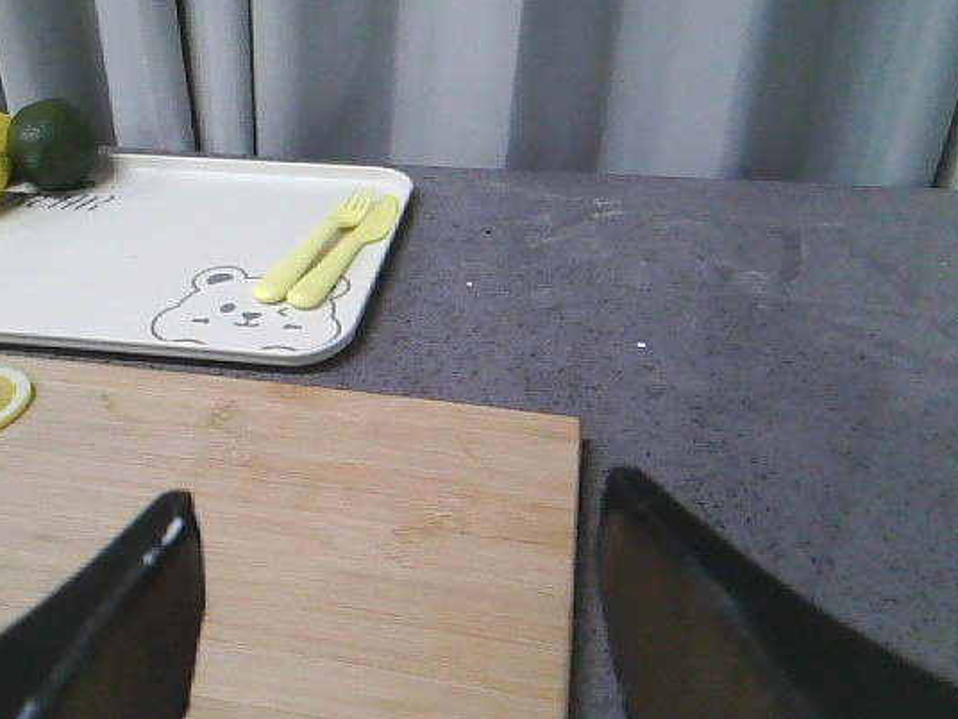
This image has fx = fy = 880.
1. I need the approach-axis distance from the fingertips to the wooden cutting board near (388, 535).
8.1 inches
